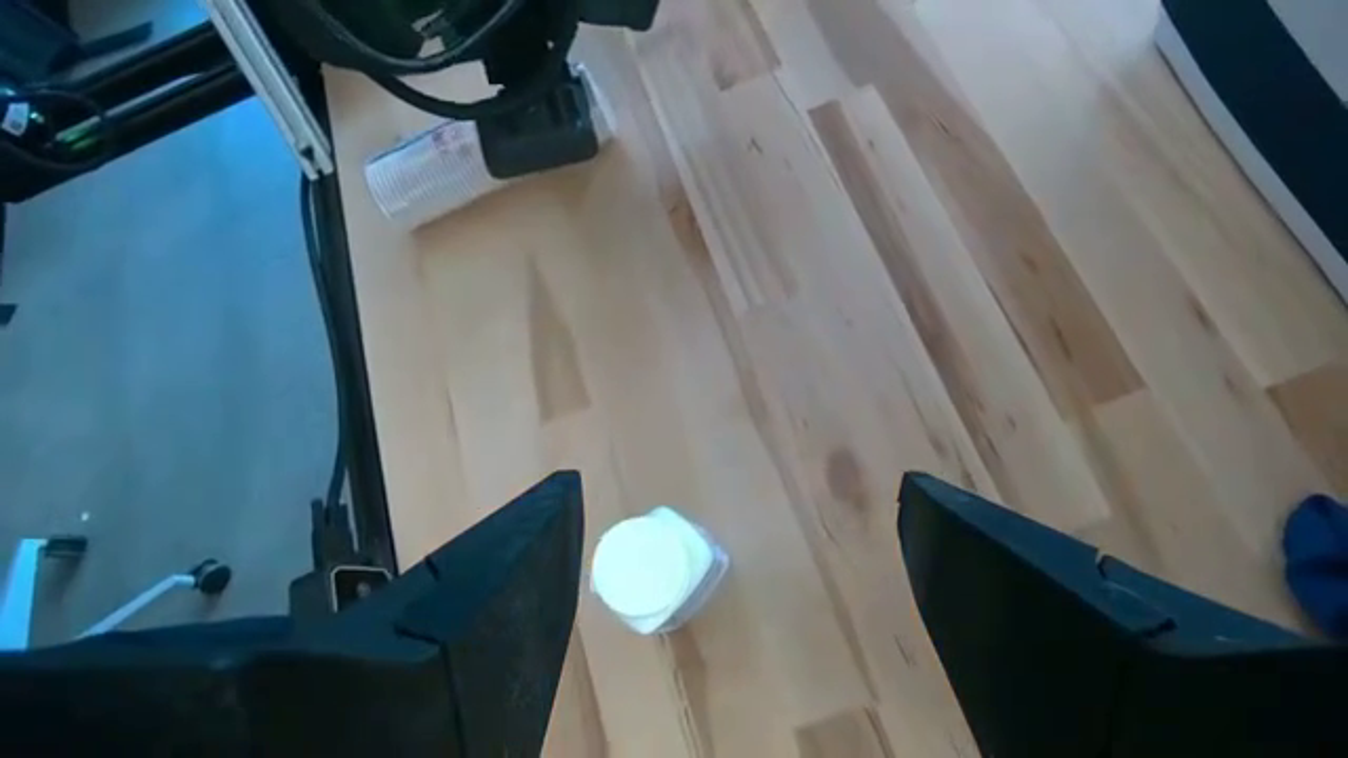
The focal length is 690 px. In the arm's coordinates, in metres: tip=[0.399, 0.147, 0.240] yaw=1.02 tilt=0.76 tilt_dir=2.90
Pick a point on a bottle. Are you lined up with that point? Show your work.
Bottle: at (658, 569)
Going straight down, the gripper lands at: (850, 591)
Offset right in the picture ~ -0.070 m
Offset up in the picture ~ 0.004 m
Picture right, in the arm's axes = (cos(yaw), sin(yaw)) = (cos(1.02), sin(1.02)) = (0.523, 0.852)
Picture up, in the arm's axes = (-sin(yaw), cos(yaw)) = (-0.852, 0.523)
Move = offset right * picture right + offset up * picture up = -0.070 * (0.523, 0.852) + 0.004 * (-0.852, 0.523) = (-0.040, -0.058) m
Goal = tip + move = (0.399, 0.147) + (-0.040, -0.058) = (0.359, 0.089) m
Distance to move = sqrt((-0.040)**2 + (-0.058)**2) = 0.070 m
Lined up (within 0.02 m)? 0.070 >= 0.02, so no
